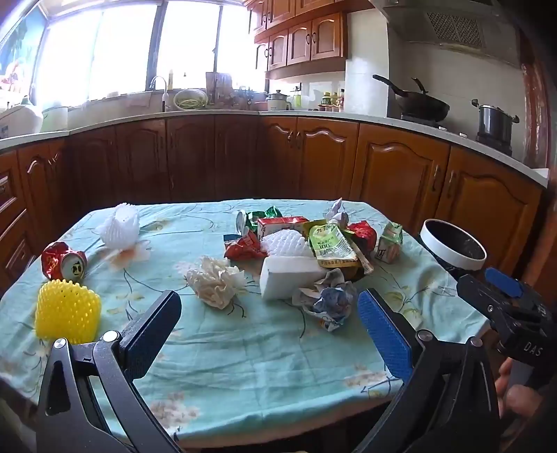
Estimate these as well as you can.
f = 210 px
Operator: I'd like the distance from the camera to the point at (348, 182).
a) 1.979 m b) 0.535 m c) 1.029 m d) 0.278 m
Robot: c
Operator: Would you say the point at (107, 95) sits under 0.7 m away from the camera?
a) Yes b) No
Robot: b
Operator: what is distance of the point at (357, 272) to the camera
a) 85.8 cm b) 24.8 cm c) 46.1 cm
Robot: b
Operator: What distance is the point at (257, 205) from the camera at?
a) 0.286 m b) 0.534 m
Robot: b
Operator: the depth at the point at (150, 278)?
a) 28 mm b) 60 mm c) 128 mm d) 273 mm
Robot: d
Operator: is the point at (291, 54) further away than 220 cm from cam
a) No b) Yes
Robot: a
